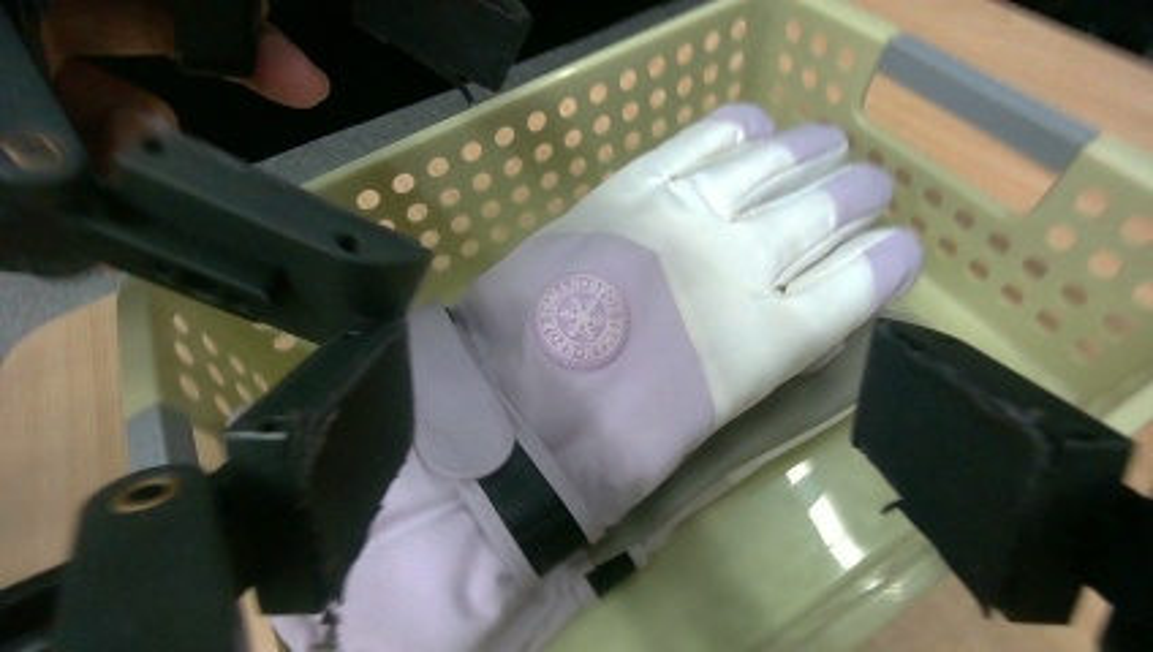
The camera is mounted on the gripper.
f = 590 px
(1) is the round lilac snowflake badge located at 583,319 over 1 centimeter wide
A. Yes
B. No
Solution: A. Yes
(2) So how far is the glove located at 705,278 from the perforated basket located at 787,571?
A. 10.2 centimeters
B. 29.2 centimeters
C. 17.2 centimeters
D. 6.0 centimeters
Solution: A. 10.2 centimeters
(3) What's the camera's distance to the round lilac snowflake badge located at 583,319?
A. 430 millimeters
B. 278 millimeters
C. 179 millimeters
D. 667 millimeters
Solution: C. 179 millimeters
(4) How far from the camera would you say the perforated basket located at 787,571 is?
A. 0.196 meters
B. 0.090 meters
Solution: A. 0.196 meters
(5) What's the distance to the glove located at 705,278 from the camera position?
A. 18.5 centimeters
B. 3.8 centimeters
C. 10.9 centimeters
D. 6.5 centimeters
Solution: A. 18.5 centimeters
